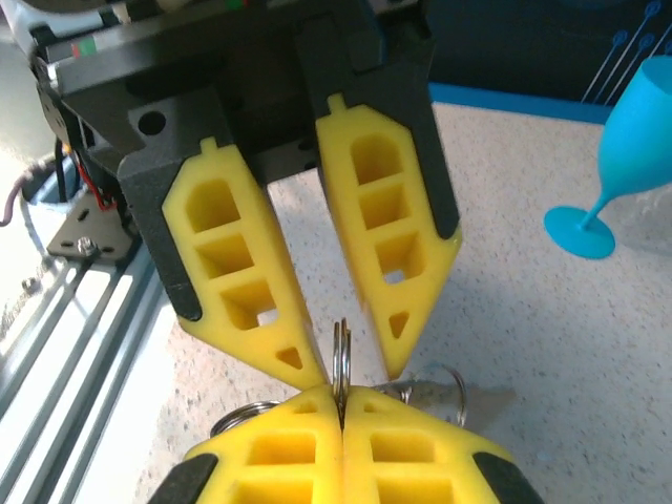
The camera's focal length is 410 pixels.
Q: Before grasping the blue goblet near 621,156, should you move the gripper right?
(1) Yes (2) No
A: 1
